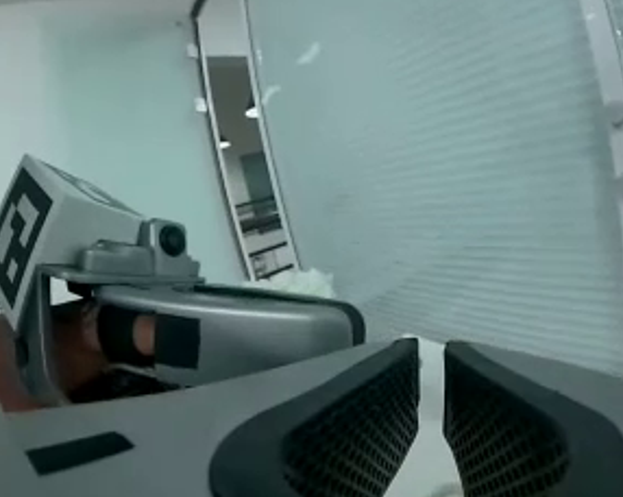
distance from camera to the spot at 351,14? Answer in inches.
About 22.1 in
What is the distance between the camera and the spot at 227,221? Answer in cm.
About 184.3 cm
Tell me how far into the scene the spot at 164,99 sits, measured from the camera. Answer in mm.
About 1633 mm
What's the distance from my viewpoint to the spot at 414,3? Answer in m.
About 0.429 m
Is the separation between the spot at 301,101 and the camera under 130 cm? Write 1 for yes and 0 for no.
1
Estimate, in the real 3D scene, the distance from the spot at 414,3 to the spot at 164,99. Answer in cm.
About 156.0 cm
